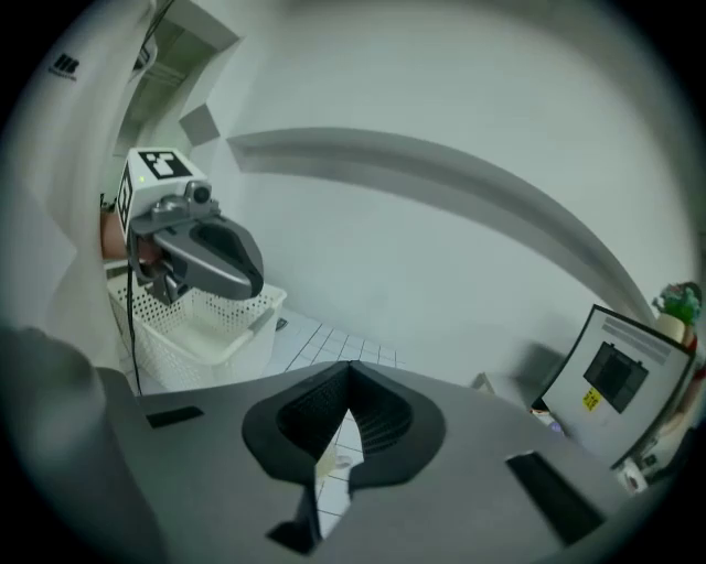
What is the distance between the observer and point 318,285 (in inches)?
30.69

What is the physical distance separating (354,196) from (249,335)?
627 mm

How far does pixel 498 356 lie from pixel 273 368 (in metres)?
0.93

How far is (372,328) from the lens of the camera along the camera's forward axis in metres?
0.74

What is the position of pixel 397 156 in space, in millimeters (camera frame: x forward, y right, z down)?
(562, 181, -491)

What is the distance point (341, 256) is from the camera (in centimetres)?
71.7

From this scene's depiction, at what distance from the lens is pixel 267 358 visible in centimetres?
38.9

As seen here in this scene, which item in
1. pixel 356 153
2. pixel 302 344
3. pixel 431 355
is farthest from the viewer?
pixel 431 355

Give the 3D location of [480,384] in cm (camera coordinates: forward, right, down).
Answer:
(64.6, 66.0, 54.1)

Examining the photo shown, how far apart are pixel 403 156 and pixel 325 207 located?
38.2 centimetres

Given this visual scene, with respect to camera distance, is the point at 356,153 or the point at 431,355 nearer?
the point at 356,153

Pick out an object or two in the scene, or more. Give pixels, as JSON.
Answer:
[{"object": "screen", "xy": [611, 375]}]

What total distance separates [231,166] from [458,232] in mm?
1205

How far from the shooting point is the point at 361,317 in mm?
748

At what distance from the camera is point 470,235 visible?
551 millimetres

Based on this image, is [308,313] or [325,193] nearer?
[325,193]

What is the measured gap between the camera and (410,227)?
613mm

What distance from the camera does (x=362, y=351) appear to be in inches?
23.03
